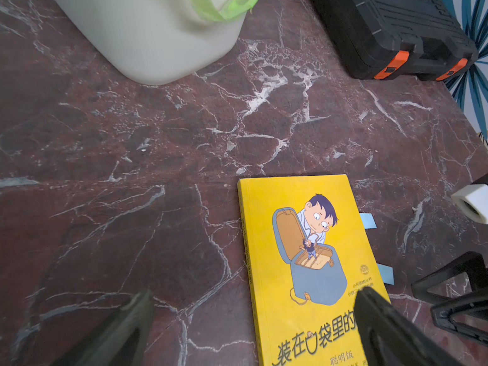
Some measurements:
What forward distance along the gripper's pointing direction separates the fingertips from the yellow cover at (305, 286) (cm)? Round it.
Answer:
8 centimeters
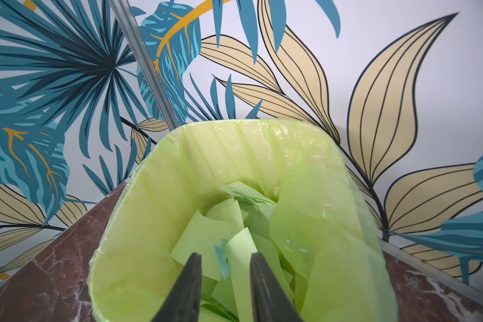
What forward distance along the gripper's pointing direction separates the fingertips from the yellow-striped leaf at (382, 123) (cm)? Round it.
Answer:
19 centimeters
